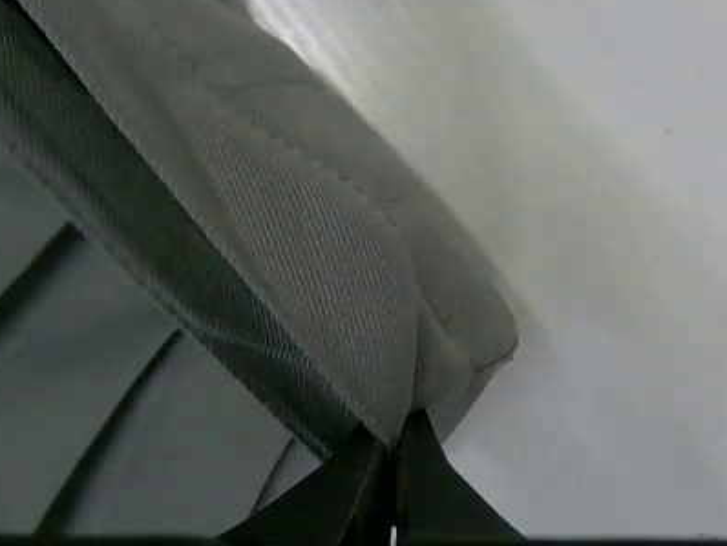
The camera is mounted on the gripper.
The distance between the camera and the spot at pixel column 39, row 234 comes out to 25 centimetres.
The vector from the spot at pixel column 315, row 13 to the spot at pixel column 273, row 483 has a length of 16 centimetres.
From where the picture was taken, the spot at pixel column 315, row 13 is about 24 centimetres away.
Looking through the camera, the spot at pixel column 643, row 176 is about 24 centimetres away.
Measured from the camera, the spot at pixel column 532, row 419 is 26 centimetres away.
